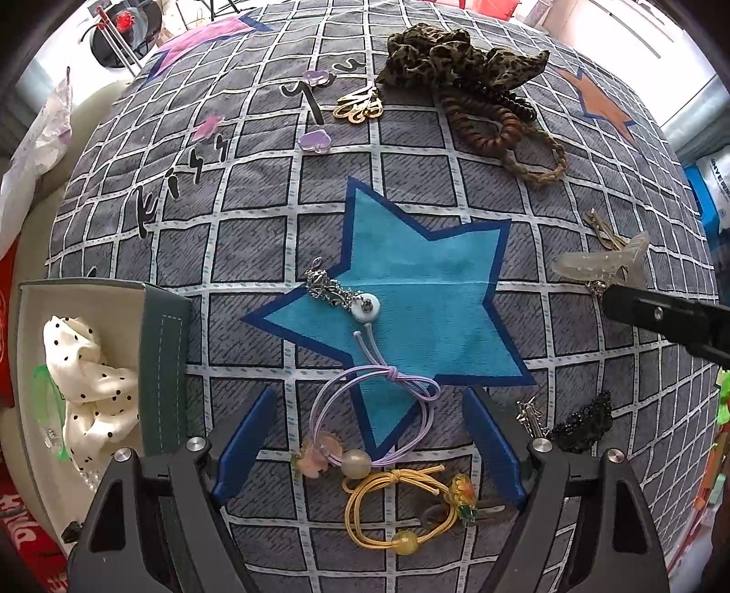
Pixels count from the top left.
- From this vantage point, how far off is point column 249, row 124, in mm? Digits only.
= 140
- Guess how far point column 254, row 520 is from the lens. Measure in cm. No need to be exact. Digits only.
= 11
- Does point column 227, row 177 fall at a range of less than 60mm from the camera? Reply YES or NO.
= NO
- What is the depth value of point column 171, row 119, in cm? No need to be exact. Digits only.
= 14
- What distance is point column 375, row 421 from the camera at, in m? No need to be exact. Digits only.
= 0.12
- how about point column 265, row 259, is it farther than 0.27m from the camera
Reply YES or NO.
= NO
